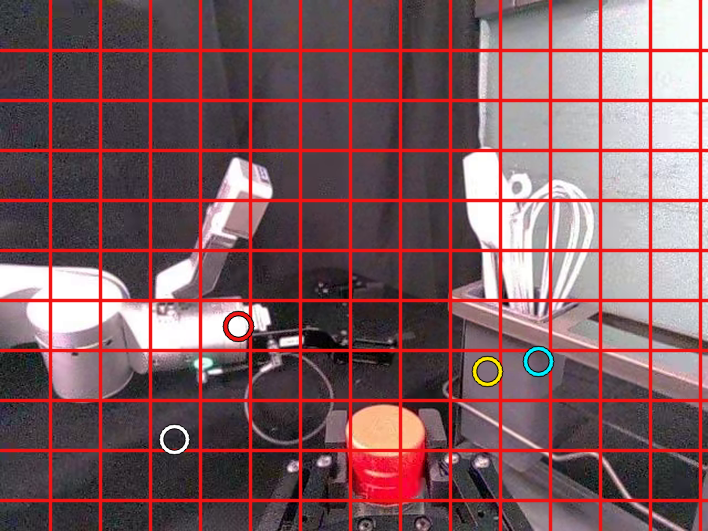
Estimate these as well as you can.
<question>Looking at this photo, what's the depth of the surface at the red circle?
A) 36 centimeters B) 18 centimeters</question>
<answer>A</answer>
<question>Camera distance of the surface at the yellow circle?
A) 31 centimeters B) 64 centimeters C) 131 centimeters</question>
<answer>A</answer>
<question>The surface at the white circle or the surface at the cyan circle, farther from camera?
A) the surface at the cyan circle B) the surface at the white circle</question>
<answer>B</answer>
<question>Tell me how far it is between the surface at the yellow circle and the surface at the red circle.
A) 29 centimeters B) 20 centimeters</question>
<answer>B</answer>
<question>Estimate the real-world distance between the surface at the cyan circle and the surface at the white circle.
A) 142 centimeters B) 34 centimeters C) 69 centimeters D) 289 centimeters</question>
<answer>B</answer>
